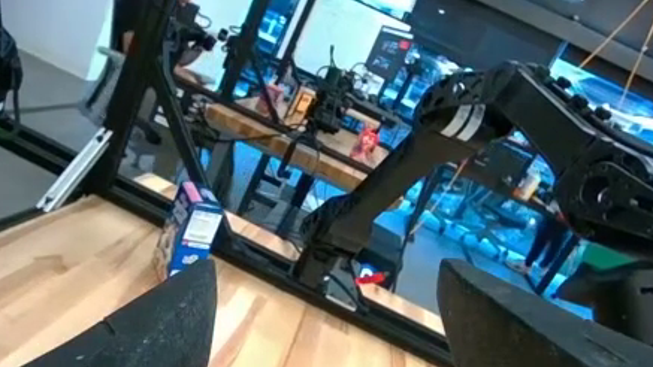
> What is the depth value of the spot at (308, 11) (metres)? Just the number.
3.629
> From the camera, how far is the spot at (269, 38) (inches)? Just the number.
139.9
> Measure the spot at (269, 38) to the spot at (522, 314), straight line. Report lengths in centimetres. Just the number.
366.7
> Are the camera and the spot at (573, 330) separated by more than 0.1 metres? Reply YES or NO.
NO
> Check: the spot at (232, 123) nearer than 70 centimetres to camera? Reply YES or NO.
NO
